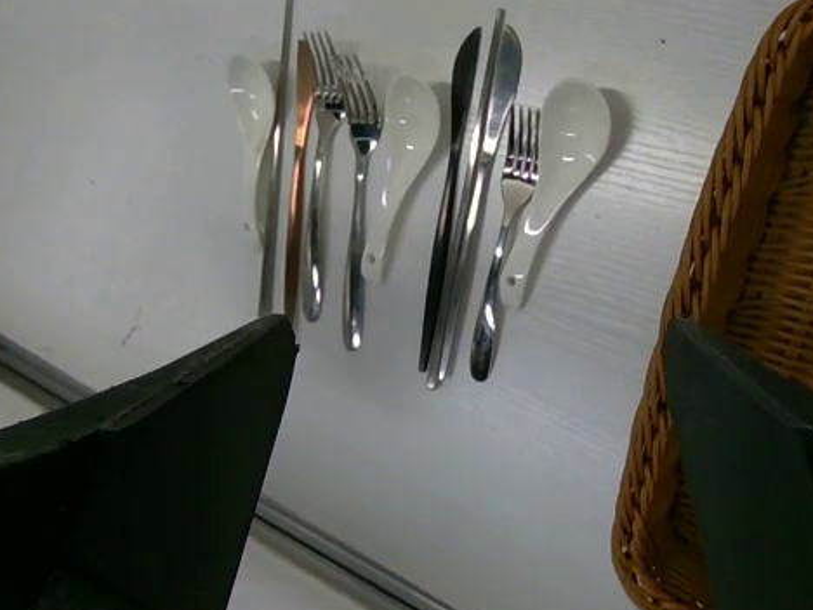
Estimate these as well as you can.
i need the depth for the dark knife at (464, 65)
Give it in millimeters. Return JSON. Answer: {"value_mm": 410}
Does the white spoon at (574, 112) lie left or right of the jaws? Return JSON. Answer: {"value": "right"}
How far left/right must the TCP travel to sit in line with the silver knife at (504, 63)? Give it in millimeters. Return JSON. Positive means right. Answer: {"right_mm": 6}
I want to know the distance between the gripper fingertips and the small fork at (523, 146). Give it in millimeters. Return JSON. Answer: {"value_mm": 257}
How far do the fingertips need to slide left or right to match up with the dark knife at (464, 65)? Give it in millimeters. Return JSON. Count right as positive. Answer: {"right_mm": -18}
